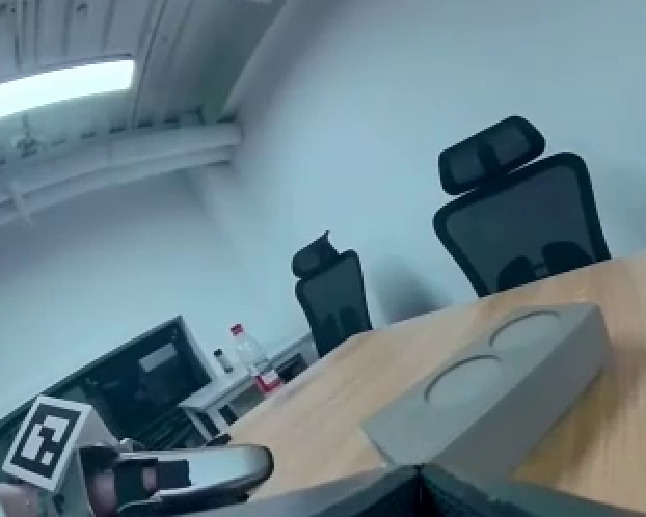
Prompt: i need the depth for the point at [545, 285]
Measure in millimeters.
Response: 541 mm

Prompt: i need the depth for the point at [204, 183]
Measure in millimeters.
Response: 2956 mm

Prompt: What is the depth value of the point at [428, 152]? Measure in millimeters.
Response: 1533 mm

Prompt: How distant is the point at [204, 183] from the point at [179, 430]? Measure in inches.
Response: 84.4 in

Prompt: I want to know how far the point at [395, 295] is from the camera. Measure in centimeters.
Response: 196.8 cm

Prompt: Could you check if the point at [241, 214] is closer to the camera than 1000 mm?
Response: No

